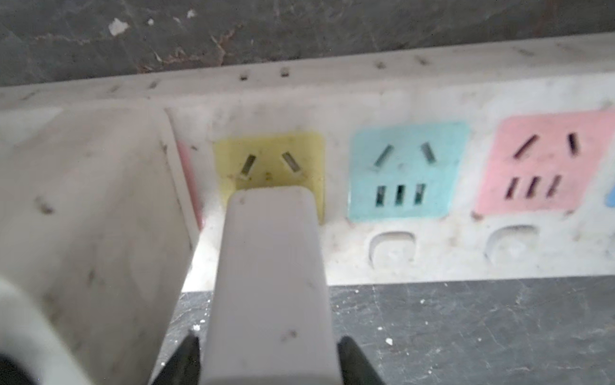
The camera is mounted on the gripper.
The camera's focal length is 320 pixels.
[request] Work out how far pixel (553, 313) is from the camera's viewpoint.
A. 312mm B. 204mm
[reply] B
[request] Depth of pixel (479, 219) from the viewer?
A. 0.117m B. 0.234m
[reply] A
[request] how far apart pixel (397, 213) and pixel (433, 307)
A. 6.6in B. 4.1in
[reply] B
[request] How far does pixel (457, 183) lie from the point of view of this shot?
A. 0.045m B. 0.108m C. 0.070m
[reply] B
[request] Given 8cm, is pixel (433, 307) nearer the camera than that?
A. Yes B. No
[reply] B
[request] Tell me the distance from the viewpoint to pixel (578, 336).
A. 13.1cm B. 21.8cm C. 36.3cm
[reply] B
